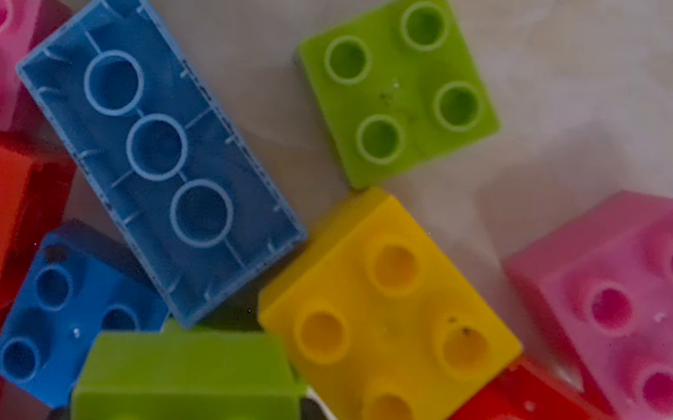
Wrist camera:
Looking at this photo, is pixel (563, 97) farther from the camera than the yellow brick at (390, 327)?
yes

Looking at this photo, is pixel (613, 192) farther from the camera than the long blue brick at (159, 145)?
yes

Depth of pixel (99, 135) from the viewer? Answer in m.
Somewhere near 0.121 metres.

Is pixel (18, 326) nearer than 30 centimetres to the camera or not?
yes

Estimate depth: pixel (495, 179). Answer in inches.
The camera is 5.9 inches from pixel (495, 179).

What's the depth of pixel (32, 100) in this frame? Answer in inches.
4.8 inches or so.

